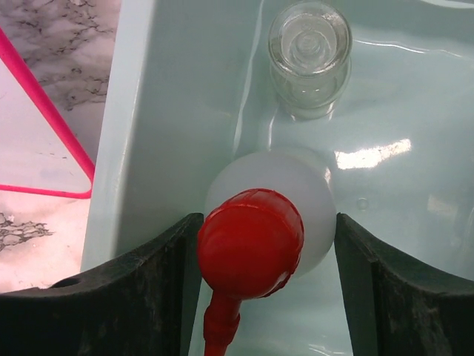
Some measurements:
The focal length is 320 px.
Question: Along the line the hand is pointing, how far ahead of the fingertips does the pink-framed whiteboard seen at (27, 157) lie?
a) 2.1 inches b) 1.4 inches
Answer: a

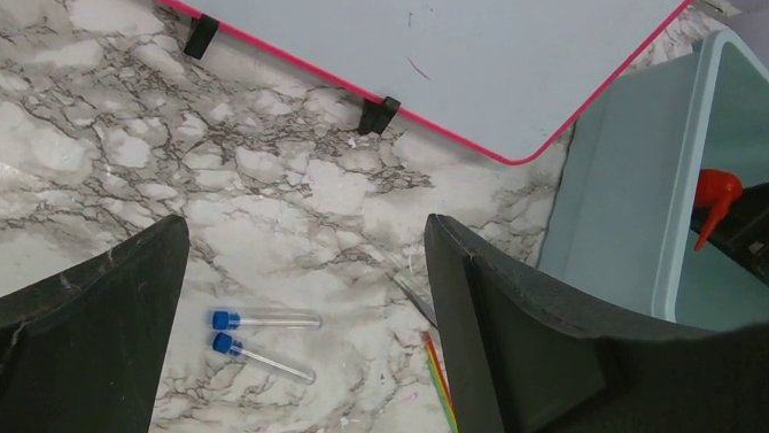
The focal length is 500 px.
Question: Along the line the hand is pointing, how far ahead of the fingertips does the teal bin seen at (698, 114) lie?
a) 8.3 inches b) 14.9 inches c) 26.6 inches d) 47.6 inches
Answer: a

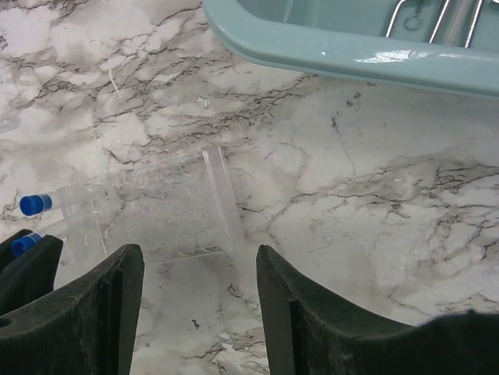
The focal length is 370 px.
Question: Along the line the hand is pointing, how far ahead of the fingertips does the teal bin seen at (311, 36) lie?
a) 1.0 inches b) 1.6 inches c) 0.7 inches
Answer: b

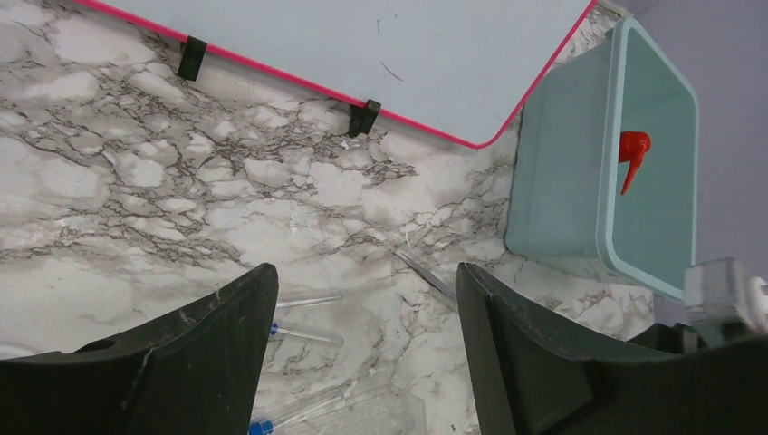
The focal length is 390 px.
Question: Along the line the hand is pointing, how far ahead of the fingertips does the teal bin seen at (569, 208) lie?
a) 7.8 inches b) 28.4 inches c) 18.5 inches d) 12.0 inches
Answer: a

